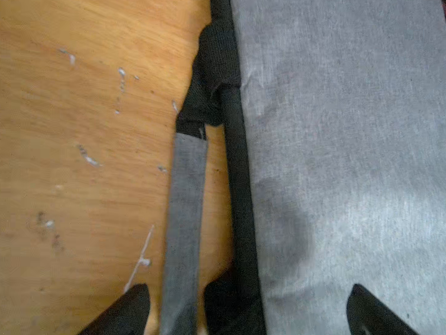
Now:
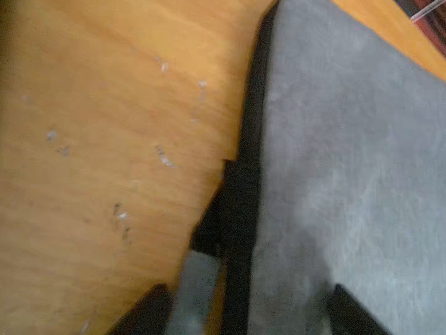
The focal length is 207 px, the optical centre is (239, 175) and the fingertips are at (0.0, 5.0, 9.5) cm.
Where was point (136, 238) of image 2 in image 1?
[69, 244]
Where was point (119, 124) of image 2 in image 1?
[26, 128]
